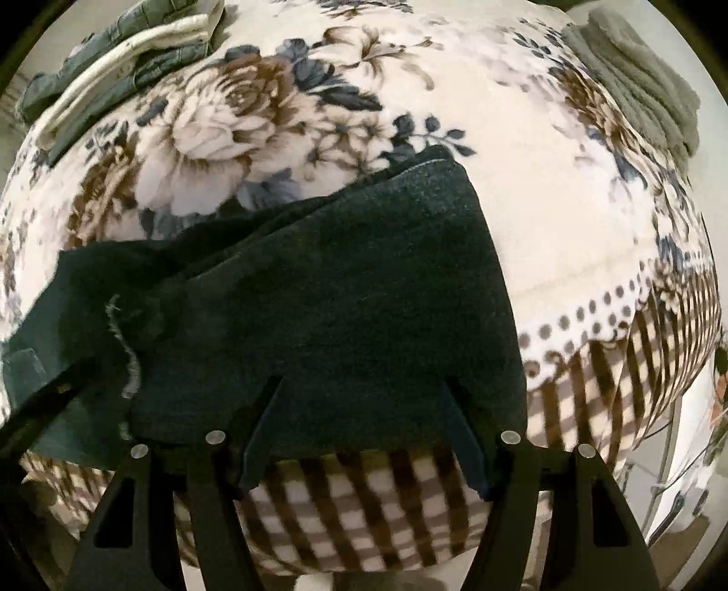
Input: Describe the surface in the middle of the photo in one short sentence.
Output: It is covered with a cream cloth that has a floral print and a brown checked border.
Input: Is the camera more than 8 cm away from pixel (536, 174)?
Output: yes
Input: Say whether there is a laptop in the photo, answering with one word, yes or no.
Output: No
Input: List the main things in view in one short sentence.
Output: A dark folded garment, a floral and checked cloth, a folded stack of fabric, a grey cloth and black gripper jaws are in view.
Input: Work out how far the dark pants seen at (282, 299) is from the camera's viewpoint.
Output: 16.6 cm
